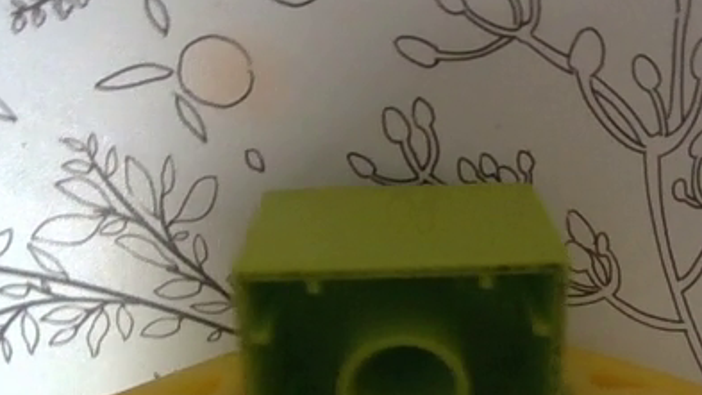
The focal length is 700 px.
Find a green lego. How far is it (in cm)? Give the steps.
Position in the image: (402, 306)
Edge pixels: (245, 363), (559, 363)
Size in pixels = 559 - 245 = 314 px
Physical size ≈ 3.2 cm
Distance from the camera = focal length * physical size / size in pixels = 700 * 3.2 / 314 = 7.1 cm
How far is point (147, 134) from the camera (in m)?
0.085
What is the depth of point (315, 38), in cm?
8.1
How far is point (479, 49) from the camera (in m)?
0.082
